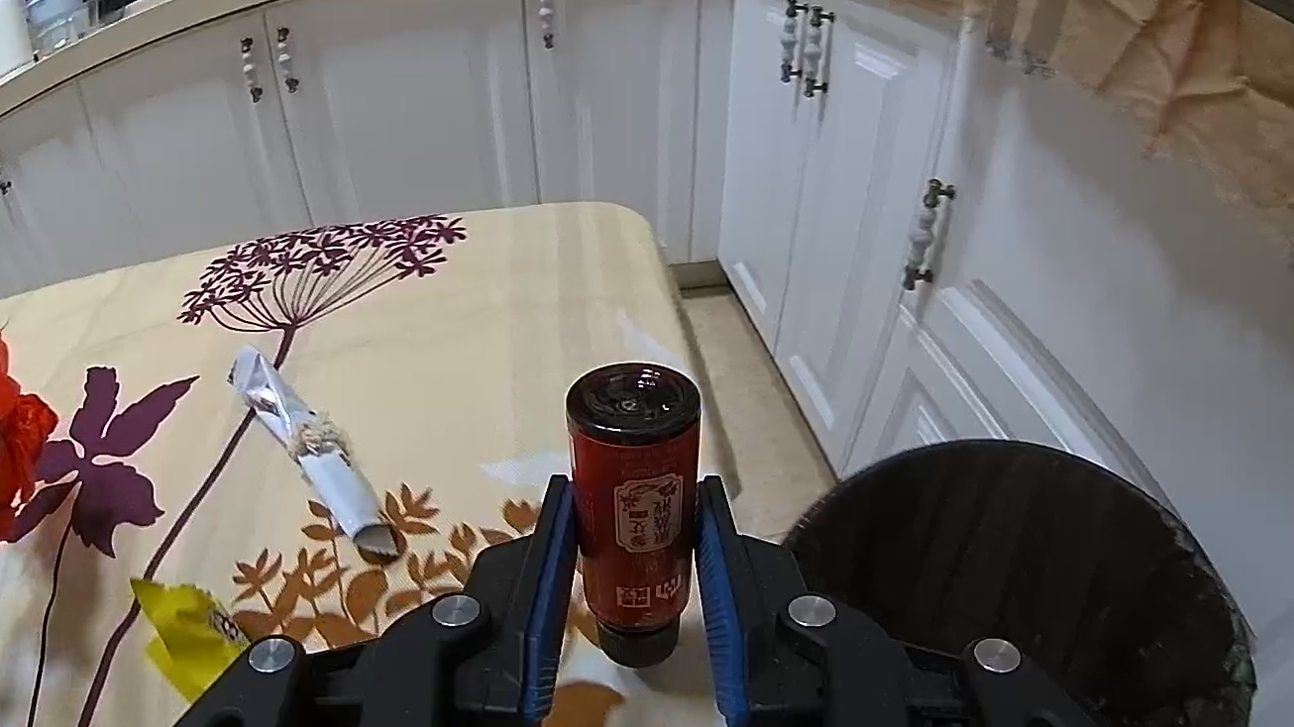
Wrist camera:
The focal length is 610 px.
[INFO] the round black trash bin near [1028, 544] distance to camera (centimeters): 29
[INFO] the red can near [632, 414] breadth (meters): 0.02
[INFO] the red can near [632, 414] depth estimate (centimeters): 10
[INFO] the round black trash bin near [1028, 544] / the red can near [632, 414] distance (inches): 12
